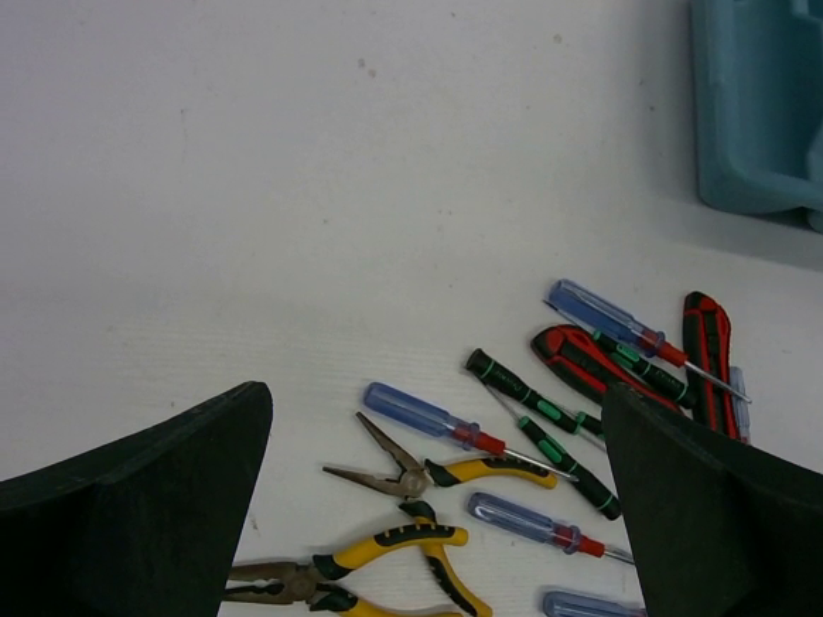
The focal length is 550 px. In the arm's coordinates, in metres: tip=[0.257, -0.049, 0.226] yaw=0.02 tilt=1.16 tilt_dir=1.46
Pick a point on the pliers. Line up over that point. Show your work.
Pliers: pixel (290, 580)
Where the gripper would land: (346, 443)
Gap right in the picture ≈ -0.030 m
Gap up in the picture ≈ -0.081 m
Picture right, in the arm's axes = (cos(yaw), sin(yaw)) = (cos(0.02), sin(0.02)) = (1.000, 0.020)
Picture up, in the arm's axes = (-sin(yaw), cos(yaw)) = (-0.020, 1.000)
Move = gap right * picture right + gap up * picture up = -0.030 * (1.000, 0.020) + (-0.081) * (-0.020, 1.000) = (-0.028, -0.082) m
New position = tip + move = (0.257, -0.049) + (-0.028, -0.082) = (0.229, -0.131) m
Length of the move = sqrt((-0.028)^2 + (-0.082)^2) = 0.087 m
Lined up before the move (within 0.02 m)? 0.087 >= 0.02, so no
